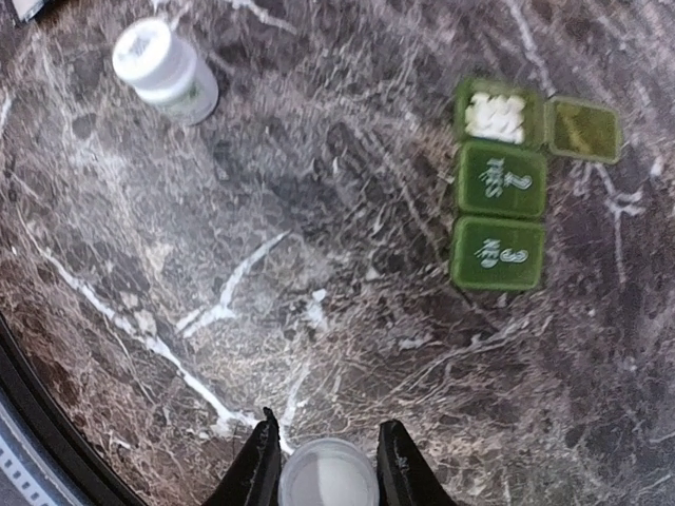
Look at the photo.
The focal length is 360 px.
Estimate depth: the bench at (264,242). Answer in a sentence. It's 15.8 centimetres away.
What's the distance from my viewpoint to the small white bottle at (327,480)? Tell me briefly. Maybe 8.3 centimetres.
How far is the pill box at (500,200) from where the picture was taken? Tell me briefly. 13.0 centimetres or so.
